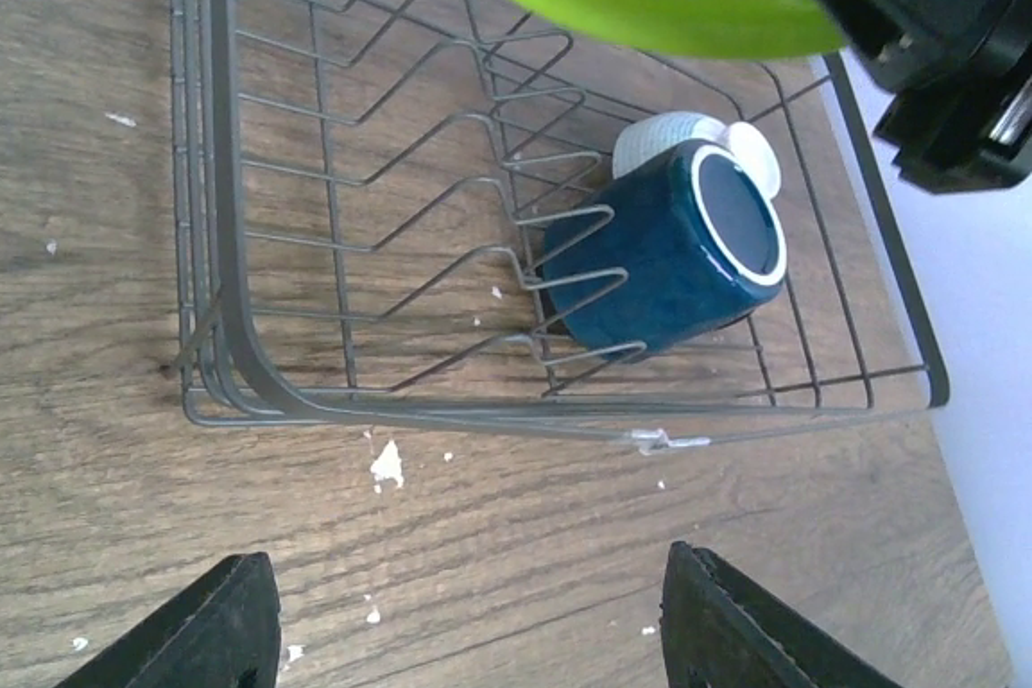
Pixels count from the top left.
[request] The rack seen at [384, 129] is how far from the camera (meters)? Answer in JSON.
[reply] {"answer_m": 0.341}
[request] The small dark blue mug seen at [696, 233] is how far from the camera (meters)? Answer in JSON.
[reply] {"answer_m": 0.294}
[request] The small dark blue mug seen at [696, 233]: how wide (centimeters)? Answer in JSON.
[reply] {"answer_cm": 11.1}
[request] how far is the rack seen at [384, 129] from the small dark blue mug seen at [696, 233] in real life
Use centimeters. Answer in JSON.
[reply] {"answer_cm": 15.5}
